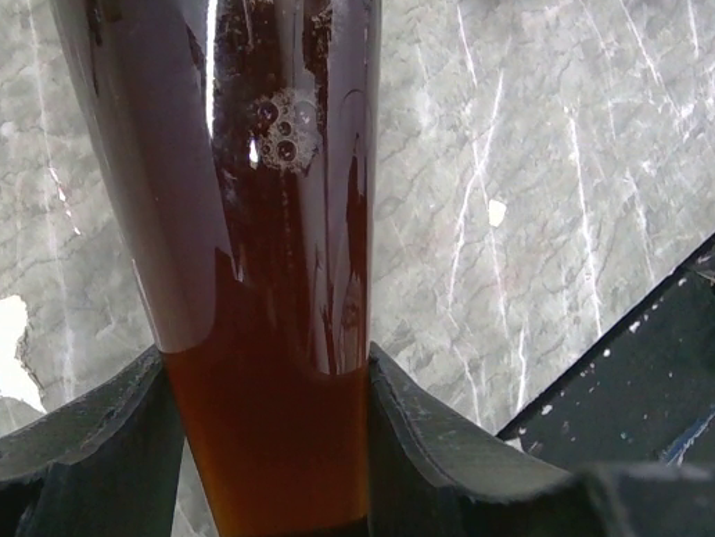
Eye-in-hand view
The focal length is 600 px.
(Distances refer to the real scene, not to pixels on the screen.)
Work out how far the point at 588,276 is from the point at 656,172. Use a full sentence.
The point at 588,276 and the point at 656,172 are 6.6 centimeters apart.
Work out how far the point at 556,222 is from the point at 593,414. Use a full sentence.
The point at 556,222 and the point at 593,414 are 8.2 centimeters apart.
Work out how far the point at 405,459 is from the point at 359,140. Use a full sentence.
The point at 405,459 and the point at 359,140 are 5.9 centimeters apart.
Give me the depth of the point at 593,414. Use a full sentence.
Relative to the camera, the point at 593,414 sits at a depth of 25.9 centimeters.
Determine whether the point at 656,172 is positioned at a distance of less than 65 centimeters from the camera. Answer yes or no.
Yes.
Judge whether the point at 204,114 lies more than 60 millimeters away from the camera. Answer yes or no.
Yes.
